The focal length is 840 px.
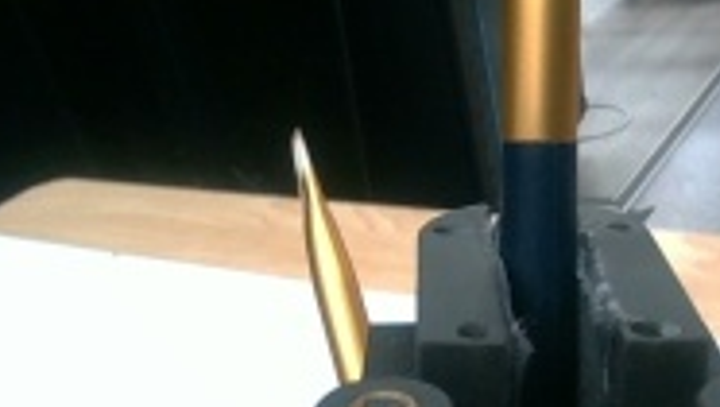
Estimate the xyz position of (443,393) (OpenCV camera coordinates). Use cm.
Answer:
(0.8, 1.7, 7.5)

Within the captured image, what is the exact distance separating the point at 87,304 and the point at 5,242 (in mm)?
109

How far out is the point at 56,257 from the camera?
437 millimetres

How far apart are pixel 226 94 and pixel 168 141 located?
0.133 metres

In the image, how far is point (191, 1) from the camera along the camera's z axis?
4.738 feet

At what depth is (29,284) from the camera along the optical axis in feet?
1.369

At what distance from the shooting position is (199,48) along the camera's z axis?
1476 mm

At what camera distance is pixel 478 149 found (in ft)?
5.042

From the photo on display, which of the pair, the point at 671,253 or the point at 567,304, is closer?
the point at 567,304

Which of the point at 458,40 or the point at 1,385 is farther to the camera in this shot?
the point at 458,40

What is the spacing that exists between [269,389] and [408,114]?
3.897ft

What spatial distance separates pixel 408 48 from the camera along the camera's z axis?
1414 mm

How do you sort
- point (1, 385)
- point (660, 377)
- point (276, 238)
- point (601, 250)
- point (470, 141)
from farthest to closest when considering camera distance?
point (470, 141) > point (276, 238) > point (1, 385) > point (601, 250) > point (660, 377)

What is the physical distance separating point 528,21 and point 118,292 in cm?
32.2

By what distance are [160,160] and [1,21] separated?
32.5 cm

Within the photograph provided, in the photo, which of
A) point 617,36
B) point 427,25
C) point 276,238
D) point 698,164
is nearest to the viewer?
point 276,238

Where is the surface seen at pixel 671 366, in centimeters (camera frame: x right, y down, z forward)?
(3.0, 1.5, 7.6)

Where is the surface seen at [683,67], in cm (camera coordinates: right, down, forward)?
(96.4, -40.6, 246.6)

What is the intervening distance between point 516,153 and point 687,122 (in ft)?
7.205

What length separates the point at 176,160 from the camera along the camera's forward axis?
1544 millimetres

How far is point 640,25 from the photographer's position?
294.4 centimetres

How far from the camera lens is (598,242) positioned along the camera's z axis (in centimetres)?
9.9

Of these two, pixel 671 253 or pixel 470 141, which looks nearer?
pixel 671 253
